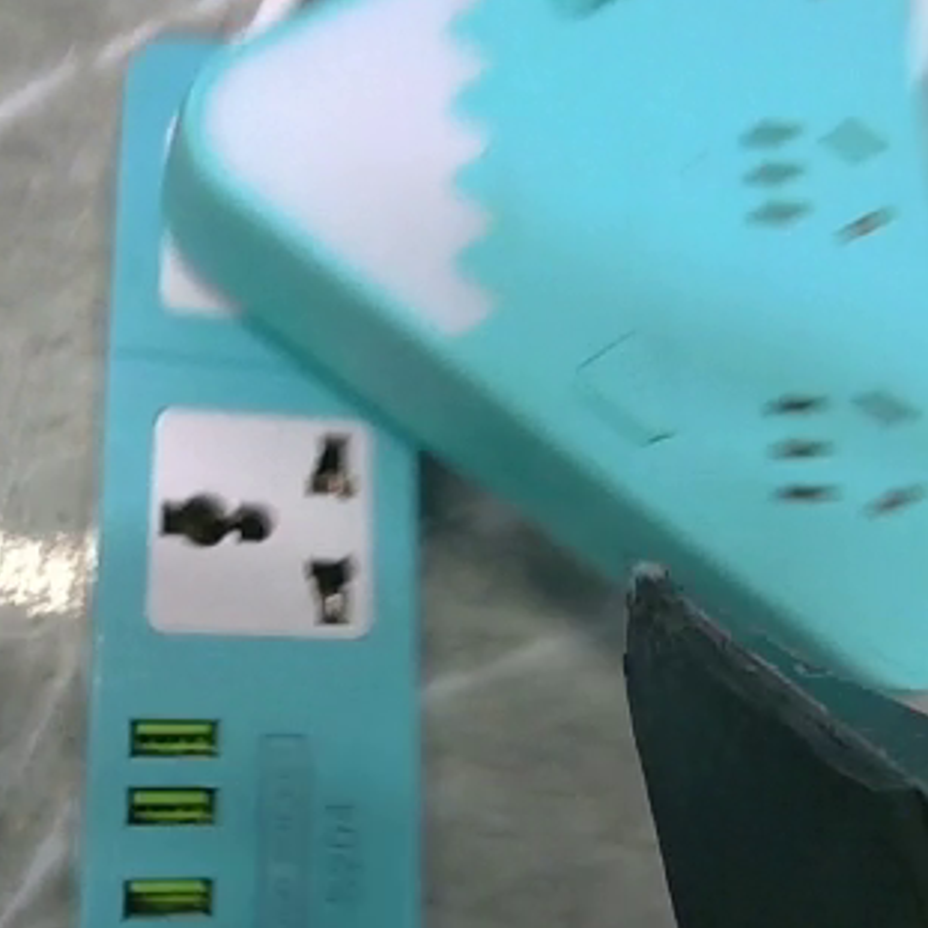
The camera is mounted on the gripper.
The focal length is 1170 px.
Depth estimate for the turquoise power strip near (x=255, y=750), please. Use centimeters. 16.9 cm or so.
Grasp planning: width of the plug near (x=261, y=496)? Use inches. I'd put it at 1.3 in.
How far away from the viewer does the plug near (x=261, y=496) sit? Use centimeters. The depth is 17.7 cm.
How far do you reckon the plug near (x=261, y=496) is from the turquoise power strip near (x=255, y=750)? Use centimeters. Around 3.7 cm, point to point.
